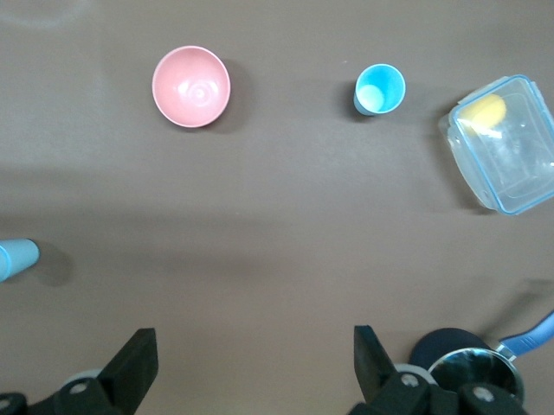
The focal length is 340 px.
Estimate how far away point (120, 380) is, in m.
0.115
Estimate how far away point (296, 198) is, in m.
0.623
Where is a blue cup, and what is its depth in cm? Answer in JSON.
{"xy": [20, 254], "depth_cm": 60.5}
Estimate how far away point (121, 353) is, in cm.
12.5
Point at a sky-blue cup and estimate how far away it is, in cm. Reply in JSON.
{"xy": [379, 92], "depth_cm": 58.8}
